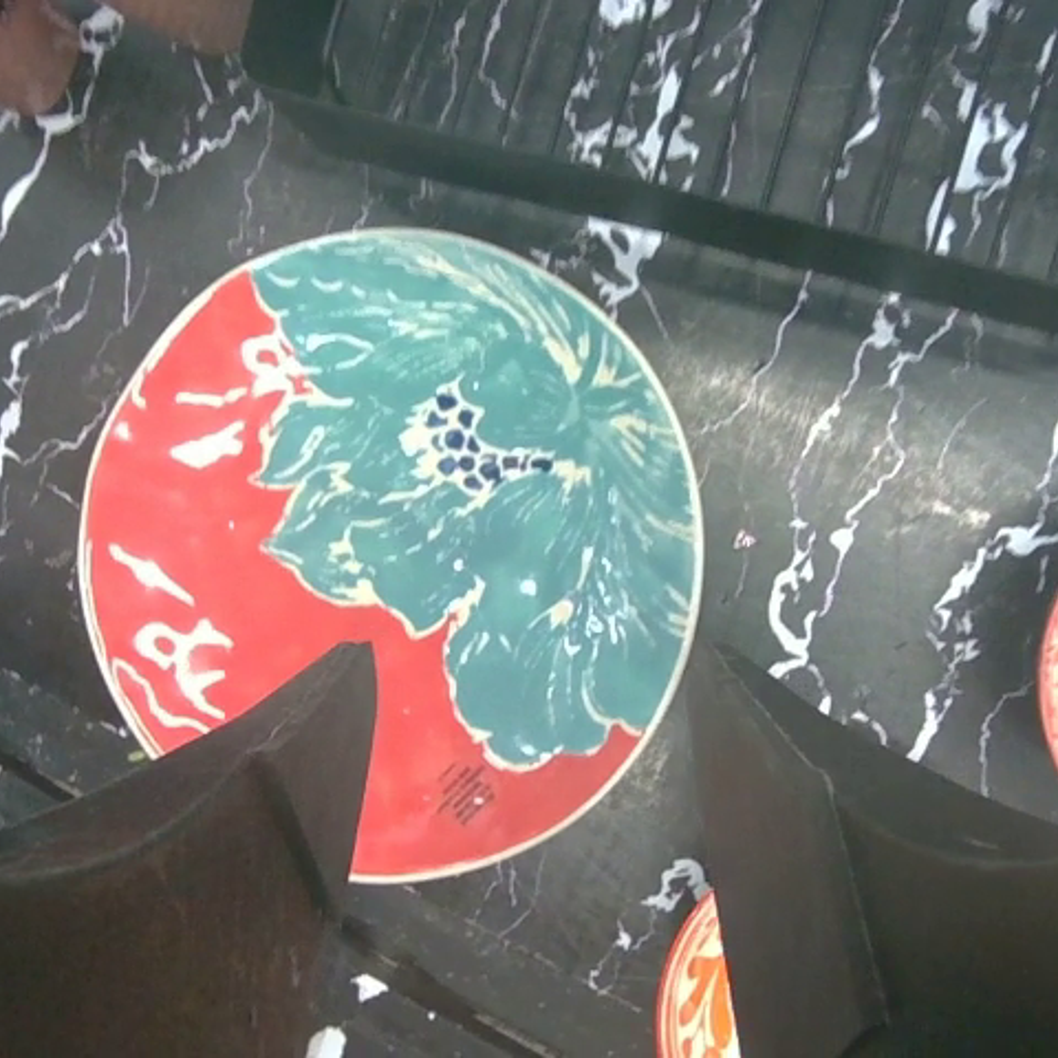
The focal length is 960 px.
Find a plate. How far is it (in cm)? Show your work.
Pixel: (389, 472)
Edges: (130, 381), (663, 704)
Apparent size = sqrt((663 - 130)**2 + (704 - 381)**2) = 623 px
Physical size ~ 21.4 cm
Distance = focal length * physical size / apparent size = 960 * 21.4 / 623 = 33.0 cm
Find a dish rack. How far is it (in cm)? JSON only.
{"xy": [992, 155], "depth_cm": 31.0}
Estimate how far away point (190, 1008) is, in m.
0.072
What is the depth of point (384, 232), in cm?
31.7
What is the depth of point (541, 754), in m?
0.313
